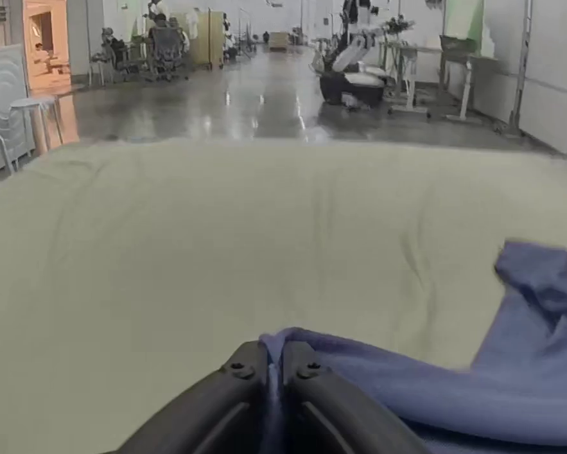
**What's the camera depth reading for the point at (157, 44)? Report lengths in m.**
5.482 m

**How far away from the viewer does the point at (270, 265) sit? Report lengths in m.**
0.471 m

**How far is the point at (499, 336) from me, looking through this camera? Report lengths in m.**
0.342 m

**The point at (545, 280) or the point at (386, 27), farther from camera?**
the point at (386, 27)

**the depth at the point at (336, 85)? Report lengths in m.**
3.742 m

**The point at (499, 336) from the point at (386, 27), distance? Report lengths in m.**
3.967 m

**How far is the point at (270, 265) to the point at (157, 44)? Report lengths in m.**
6.298 m

